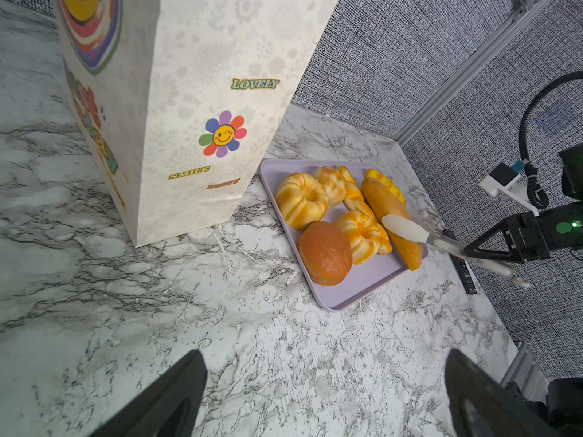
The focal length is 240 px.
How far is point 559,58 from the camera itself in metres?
0.540

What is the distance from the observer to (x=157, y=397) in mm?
71

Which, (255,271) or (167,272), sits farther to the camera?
(255,271)

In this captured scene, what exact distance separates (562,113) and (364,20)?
21.65 inches

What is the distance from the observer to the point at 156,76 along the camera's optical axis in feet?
0.468

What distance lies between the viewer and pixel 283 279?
0.341 metres

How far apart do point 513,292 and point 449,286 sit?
0.276 metres

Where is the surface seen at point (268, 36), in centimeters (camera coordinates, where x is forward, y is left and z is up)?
(15.4, 1.3, 10.4)

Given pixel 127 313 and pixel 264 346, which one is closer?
pixel 127 313

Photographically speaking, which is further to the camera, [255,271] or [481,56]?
[481,56]

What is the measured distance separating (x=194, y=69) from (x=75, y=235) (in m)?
0.207

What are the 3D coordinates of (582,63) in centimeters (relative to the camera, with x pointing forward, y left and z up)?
(50.8, -70.2, 35.2)

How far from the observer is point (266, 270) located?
33.7cm

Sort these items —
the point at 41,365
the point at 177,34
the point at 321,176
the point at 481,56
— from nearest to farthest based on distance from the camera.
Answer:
the point at 177,34, the point at 41,365, the point at 321,176, the point at 481,56

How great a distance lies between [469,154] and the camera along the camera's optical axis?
2.339ft

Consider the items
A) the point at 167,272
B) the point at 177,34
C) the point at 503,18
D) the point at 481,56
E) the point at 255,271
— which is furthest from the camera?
the point at 481,56

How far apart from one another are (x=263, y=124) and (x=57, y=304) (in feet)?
0.730

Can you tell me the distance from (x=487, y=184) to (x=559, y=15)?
0.581m

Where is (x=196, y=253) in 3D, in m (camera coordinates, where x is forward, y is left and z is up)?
(0.303, 0.109, -0.039)

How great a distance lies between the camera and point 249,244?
0.344m

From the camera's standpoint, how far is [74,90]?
0.822 ft

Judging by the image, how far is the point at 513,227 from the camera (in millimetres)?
318

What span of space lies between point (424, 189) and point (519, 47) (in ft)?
1.412
